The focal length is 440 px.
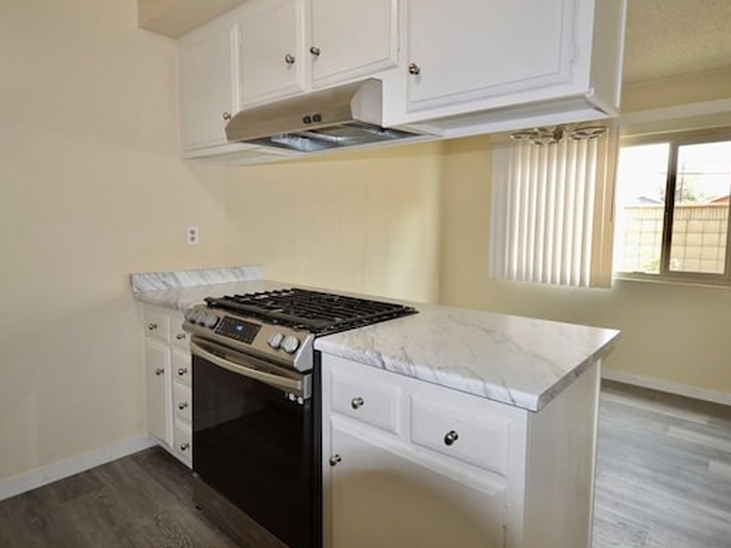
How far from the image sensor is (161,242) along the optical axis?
8.29 ft

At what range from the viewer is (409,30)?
4.88 ft

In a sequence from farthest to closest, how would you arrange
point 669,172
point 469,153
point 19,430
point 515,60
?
point 469,153 → point 669,172 → point 19,430 → point 515,60

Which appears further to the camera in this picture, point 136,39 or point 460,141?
point 460,141

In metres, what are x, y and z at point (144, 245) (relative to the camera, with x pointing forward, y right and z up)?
(2.47, -1.20, 0.16)

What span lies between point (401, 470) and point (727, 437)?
2659 mm

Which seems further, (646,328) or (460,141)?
(460,141)

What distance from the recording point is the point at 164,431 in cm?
236

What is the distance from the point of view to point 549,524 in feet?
3.95

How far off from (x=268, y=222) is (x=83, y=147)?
3.56 feet

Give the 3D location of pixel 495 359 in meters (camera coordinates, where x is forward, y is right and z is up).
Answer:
(1.21, 0.36, -0.23)

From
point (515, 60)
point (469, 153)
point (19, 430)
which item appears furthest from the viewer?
point (469, 153)

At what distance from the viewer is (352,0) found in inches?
64.3

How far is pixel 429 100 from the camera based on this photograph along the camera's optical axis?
147 cm

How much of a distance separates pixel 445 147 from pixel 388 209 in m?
1.25

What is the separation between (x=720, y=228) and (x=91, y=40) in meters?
4.18

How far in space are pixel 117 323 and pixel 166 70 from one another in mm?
1413

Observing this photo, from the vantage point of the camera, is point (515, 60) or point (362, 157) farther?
point (362, 157)

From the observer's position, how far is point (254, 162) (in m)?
2.68

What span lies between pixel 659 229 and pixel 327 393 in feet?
10.8

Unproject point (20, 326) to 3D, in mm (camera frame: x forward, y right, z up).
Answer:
(2124, -1599, -244)

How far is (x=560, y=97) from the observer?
1.21m

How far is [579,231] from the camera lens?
369 centimetres
